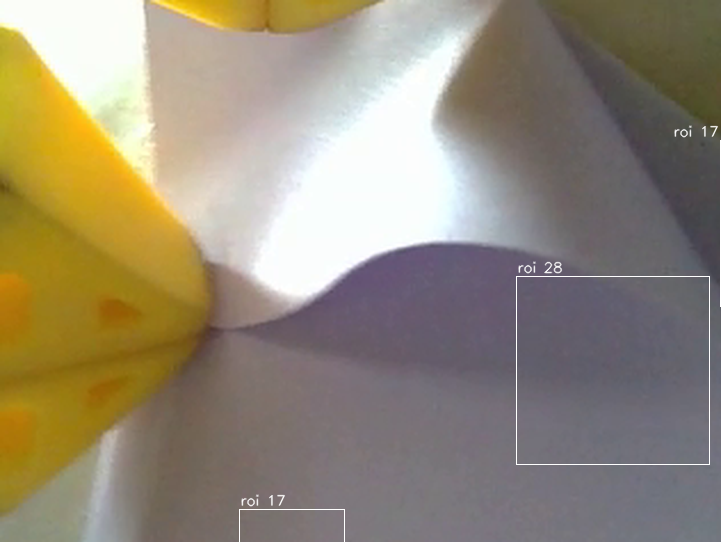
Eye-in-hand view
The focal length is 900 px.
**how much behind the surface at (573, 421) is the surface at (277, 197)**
approx. 3.5 cm

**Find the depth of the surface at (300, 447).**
approx. 9.2 cm

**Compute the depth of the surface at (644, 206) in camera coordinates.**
approx. 7.2 cm

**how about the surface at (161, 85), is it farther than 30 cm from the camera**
no

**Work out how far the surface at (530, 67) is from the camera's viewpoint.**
approx. 8.4 cm

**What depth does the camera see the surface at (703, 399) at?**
approx. 6.5 cm

